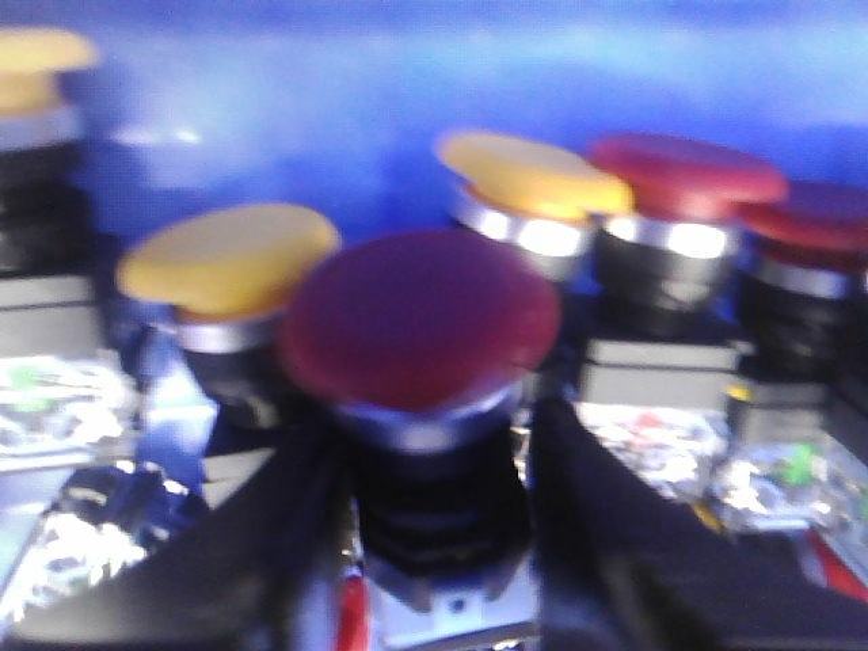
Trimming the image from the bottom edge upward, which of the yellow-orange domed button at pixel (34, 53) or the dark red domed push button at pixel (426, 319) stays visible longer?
the yellow-orange domed button
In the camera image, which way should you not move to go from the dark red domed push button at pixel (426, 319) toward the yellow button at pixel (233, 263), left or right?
right
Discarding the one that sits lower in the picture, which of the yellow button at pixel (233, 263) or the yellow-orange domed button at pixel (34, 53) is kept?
the yellow-orange domed button
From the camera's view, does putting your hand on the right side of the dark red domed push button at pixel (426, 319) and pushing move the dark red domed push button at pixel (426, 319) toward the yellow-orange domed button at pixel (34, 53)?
yes
